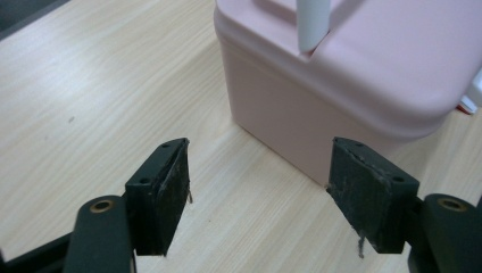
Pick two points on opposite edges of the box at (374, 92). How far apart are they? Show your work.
Real size ≈ 16.6 cm
Endpoints: (227, 92), (464, 92)
Size in pixels = 464 − 227 = 237 px
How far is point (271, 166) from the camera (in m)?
0.255
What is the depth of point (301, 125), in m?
0.195
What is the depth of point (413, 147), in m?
0.255
